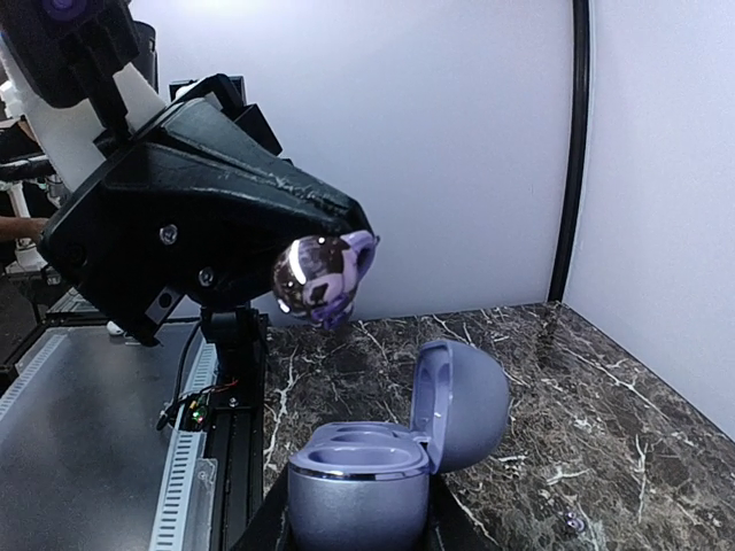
What's the distance from my viewpoint to the charging case at pixel x=358, y=479? (Unit: meters)
0.059 m
I need the width of the glossy pale purple earbud at pixel x=319, y=270. (Unit: meters)
0.018 m
